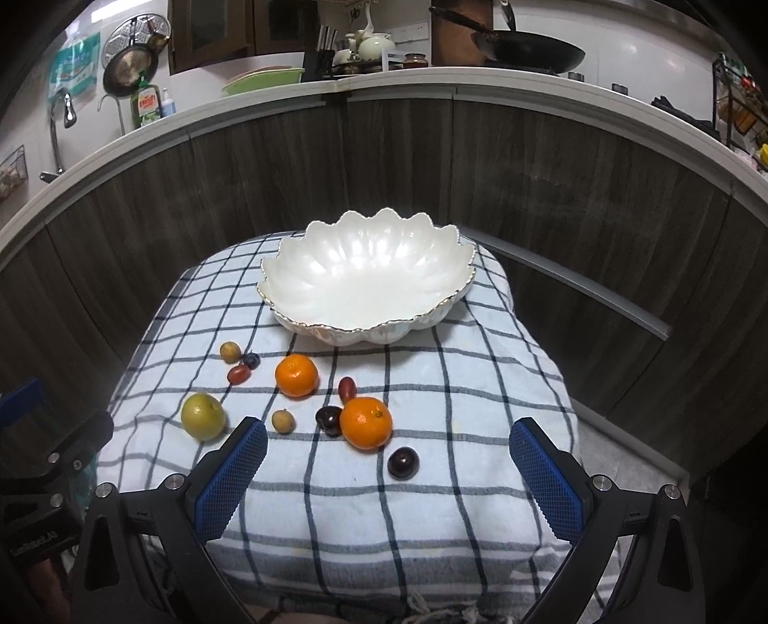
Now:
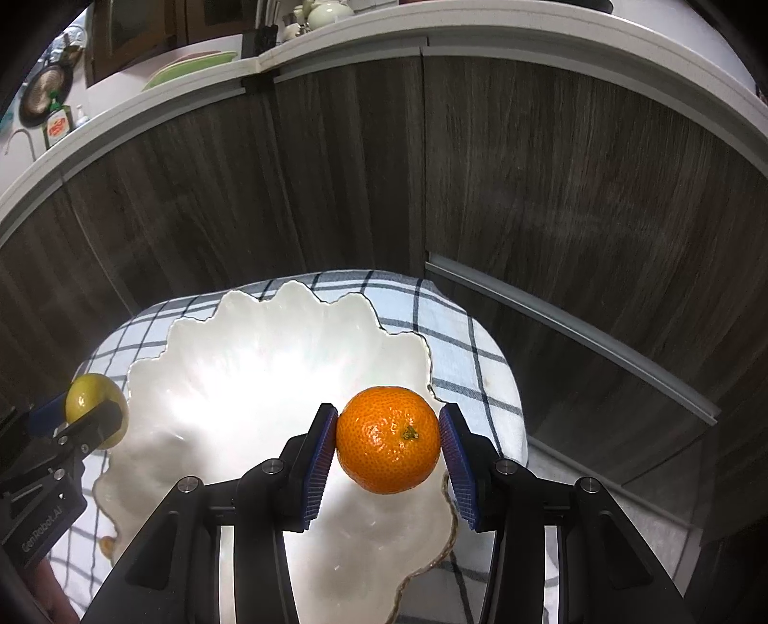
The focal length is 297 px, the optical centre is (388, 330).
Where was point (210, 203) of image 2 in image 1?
[293, 180]
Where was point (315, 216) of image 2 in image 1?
[368, 200]
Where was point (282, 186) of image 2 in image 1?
[343, 176]
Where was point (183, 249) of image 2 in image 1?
[269, 209]
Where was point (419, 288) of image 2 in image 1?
hidden
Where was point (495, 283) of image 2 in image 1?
[493, 241]
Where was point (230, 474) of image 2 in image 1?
[347, 296]
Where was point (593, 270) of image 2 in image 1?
[552, 226]
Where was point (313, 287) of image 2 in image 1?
hidden
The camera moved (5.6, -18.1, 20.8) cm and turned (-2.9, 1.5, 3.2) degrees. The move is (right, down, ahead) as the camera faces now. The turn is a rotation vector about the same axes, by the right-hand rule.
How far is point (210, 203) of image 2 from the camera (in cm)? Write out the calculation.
Same point in image 1: (293, 180)
Lens distortion: too large to triangulate
Depth ≈ 48.0 cm
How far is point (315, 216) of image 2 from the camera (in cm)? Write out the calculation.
Same point in image 1: (368, 200)
Lens distortion: too large to triangulate
Depth ≈ 59.9 cm
